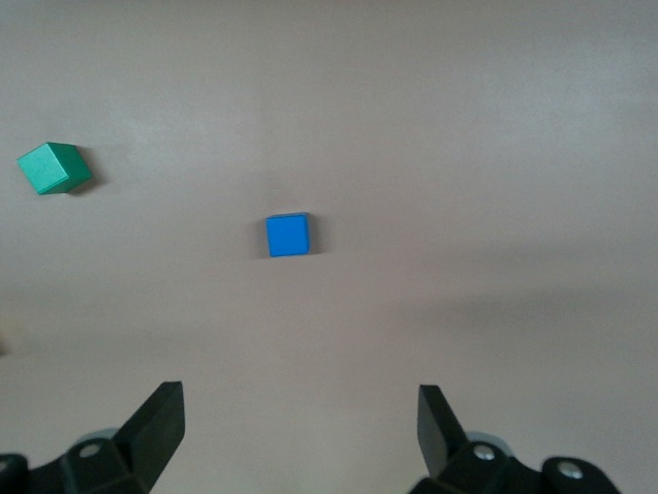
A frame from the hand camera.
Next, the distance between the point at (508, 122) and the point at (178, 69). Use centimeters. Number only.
43.6
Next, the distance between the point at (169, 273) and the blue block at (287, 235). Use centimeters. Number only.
19.3
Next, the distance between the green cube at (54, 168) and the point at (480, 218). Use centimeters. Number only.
54.8
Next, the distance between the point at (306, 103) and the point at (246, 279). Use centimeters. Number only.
25.2
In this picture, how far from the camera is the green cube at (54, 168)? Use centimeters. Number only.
48.7
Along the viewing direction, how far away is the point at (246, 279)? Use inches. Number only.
22.2
